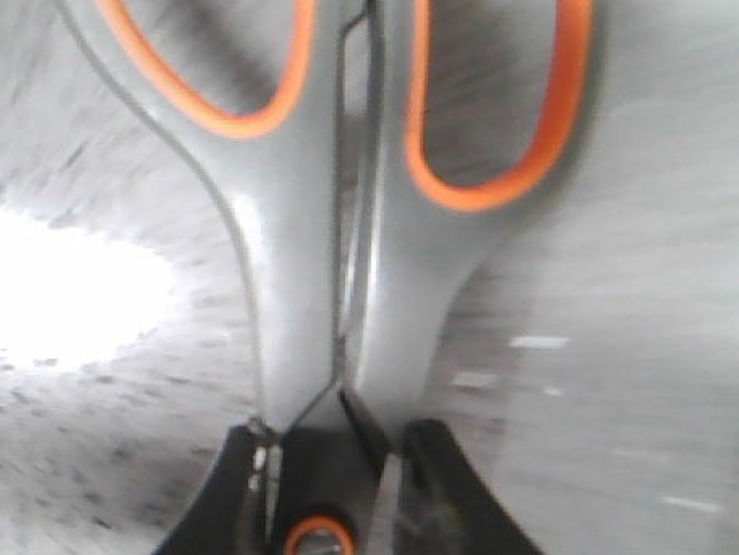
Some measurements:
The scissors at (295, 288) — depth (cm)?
10.9
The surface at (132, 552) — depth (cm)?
15.5
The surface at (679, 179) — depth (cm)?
16.4
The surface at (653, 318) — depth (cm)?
16.6
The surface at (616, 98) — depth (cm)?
16.0
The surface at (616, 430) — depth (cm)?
16.8
